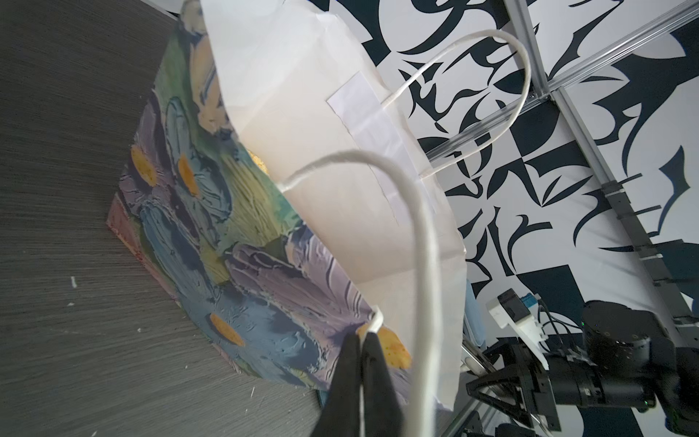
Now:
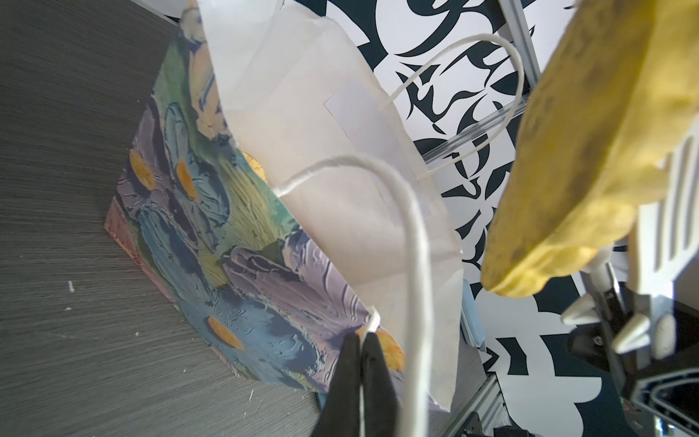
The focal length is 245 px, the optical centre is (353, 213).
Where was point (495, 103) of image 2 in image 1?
[498, 101]
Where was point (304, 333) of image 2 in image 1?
[306, 330]
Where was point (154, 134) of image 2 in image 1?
[155, 129]
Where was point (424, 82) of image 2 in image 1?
[427, 80]
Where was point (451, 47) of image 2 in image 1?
[455, 43]
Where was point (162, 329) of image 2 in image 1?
[164, 325]
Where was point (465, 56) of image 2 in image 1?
[469, 54]
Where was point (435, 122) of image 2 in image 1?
[437, 121]
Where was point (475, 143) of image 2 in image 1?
[477, 142]
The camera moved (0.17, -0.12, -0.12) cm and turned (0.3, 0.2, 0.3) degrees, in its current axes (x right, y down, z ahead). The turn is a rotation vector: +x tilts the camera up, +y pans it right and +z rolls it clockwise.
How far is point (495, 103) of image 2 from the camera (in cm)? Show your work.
Same point in image 1: (498, 101)
Lens distortion: small, but non-square pixels can throw off triangulation
Depth ≈ 78.6 cm
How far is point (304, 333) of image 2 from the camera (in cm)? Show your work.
Same point in image 1: (306, 330)
Lens distortion: small, but non-square pixels can throw off triangulation
Depth ≈ 14.0 cm
